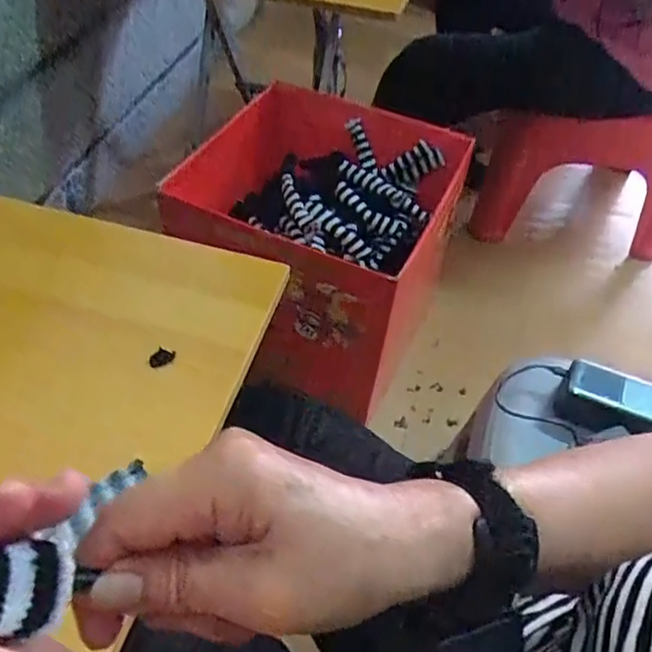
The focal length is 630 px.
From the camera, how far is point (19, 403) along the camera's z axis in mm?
445

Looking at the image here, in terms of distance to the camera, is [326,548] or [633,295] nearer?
[326,548]

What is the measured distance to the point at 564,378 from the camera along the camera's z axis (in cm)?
71.1

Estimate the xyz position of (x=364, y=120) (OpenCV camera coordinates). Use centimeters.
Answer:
(6.8, -36.2, 109.9)

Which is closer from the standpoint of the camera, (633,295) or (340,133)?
(340,133)

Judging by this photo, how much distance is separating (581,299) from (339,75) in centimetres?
105.0

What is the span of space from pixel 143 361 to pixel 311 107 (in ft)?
2.414

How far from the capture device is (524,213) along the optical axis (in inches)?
57.43

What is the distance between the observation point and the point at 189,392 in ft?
1.561

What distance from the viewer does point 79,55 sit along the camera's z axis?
133.3cm

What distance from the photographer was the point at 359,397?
101.7cm

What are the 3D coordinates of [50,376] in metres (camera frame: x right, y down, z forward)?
(-0.206, 0.037, 0.467)

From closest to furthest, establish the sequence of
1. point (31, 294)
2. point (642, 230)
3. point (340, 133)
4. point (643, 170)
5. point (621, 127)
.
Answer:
point (31, 294)
point (340, 133)
point (621, 127)
point (643, 170)
point (642, 230)

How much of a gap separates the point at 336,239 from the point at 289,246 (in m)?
0.147

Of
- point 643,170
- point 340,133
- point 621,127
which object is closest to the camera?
point 340,133

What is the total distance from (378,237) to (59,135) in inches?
30.14

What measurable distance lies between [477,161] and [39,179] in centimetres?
104.8

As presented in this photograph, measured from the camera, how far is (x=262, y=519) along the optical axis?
0.208 meters

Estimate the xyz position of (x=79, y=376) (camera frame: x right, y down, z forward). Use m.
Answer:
(-0.185, 0.038, 0.470)

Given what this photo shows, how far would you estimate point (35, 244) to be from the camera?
0.545m

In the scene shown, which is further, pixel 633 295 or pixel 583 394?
pixel 633 295

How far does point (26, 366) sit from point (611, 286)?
4.434 feet

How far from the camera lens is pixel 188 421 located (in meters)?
0.458
